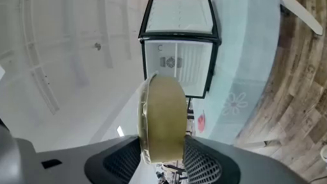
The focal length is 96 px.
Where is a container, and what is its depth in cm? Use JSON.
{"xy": [163, 116], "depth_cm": 9.4}
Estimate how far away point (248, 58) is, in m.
0.29
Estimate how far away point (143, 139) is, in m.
0.10
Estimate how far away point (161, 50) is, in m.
0.74
